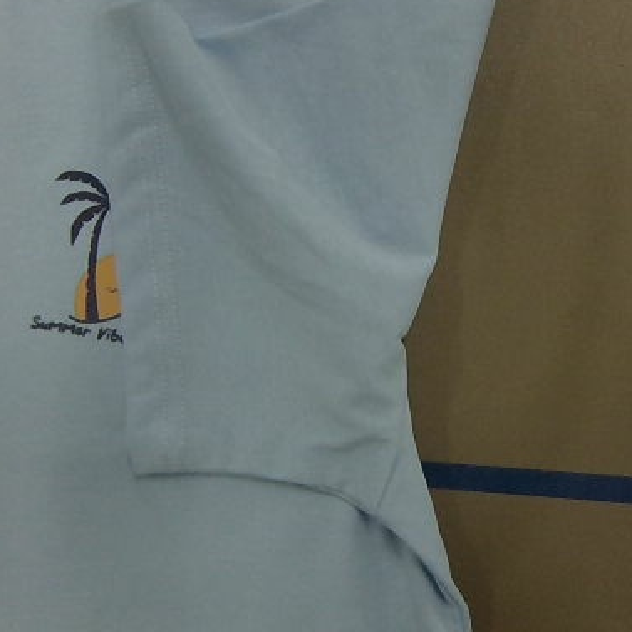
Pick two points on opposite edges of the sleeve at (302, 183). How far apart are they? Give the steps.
True size ~ 13.2 cm
Edge pixels: (111, 142), (440, 214)
Size in the image = sqrt((440 - 111)**2 + (214 - 142)**2) = 337 px
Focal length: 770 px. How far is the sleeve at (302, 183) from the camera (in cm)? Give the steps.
Depth = focal length * true size / size in the image = 770 * 13.2 / 337 = 30.2 cm
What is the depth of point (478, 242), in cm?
29.9
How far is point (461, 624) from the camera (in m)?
0.290
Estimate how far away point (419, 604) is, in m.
0.291
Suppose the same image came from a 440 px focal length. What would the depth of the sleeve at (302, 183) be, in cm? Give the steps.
Depth = focal length * true size / size in the image = 440 * 13.2 / 337 = 17.2 cm
